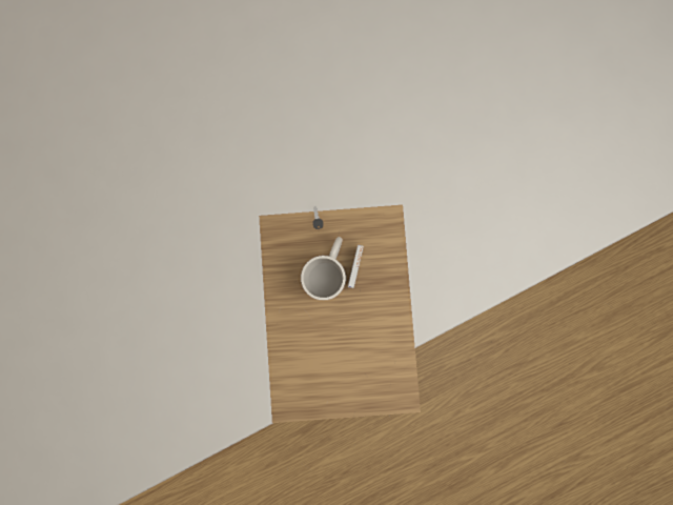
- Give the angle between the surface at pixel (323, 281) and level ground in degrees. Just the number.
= 0
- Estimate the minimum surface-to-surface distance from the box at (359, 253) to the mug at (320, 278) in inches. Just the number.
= 0.3
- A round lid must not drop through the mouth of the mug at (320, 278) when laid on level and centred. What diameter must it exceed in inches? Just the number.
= 2.5
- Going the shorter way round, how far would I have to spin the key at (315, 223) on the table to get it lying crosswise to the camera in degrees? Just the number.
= 81
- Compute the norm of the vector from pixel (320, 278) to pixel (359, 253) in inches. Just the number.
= 3.5
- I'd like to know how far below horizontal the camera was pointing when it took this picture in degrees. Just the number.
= 85
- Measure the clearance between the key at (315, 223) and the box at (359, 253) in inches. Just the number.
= 2.8
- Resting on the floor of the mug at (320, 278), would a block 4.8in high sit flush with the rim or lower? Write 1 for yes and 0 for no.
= 0
